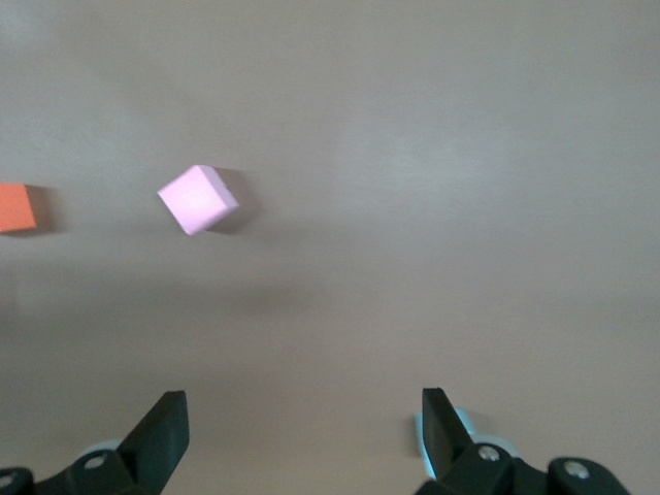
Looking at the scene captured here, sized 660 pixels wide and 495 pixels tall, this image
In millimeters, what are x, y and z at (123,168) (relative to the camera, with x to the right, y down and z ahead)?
(-282, -109, 535)

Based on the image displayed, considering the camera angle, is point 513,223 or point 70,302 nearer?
point 513,223

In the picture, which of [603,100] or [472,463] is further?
[603,100]

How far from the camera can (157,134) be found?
1.726ft

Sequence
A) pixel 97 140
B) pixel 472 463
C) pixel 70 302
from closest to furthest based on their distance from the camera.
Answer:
pixel 472 463 < pixel 97 140 < pixel 70 302

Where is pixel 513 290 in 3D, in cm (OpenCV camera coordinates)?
(24.2, 5.5, 53.3)

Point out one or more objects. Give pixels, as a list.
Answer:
- light blue block (465, 417)

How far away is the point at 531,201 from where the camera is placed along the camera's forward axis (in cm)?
51.4

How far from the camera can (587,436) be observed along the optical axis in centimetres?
55.8

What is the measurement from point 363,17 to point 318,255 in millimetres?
306

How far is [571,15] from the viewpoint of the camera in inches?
18.90

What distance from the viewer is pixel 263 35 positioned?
50.1 cm

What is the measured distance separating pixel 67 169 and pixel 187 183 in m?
0.202

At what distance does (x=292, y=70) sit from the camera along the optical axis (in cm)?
50.6

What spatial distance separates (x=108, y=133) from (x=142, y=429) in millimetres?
520

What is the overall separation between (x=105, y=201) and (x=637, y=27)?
711 mm

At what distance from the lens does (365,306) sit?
0.546 metres

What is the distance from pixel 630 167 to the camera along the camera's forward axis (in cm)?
50.2
